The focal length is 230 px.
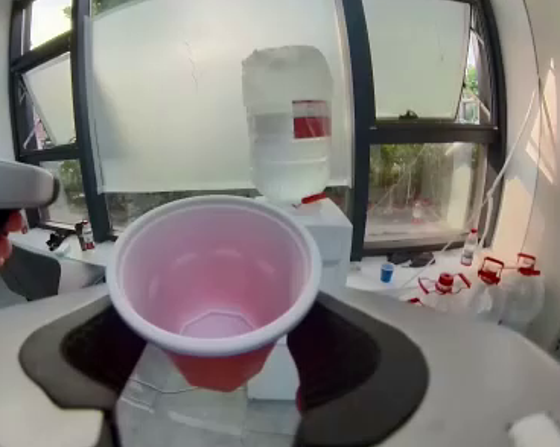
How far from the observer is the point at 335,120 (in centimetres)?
113.2

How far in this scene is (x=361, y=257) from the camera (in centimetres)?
132.3

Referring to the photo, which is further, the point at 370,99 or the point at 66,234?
the point at 66,234

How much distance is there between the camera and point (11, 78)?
0.81 m

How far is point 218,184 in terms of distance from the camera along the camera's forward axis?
126.9cm

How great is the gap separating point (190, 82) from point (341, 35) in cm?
84.9

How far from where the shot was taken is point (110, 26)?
2.755 feet

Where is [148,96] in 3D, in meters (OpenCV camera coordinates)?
(-0.753, -0.736, 1.053)

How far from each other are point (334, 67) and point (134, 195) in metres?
1.46

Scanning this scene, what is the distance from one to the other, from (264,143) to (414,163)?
1.12 m

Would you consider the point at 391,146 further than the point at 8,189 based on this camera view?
Yes

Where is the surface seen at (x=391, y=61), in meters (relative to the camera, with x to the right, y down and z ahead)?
(0.636, -0.789, 1.010)

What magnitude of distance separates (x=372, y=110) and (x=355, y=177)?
1.096 ft

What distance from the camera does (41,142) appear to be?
1158 millimetres

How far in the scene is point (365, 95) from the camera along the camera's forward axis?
1001 millimetres

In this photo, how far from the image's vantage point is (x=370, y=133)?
3.520ft

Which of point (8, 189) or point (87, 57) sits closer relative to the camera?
point (8, 189)
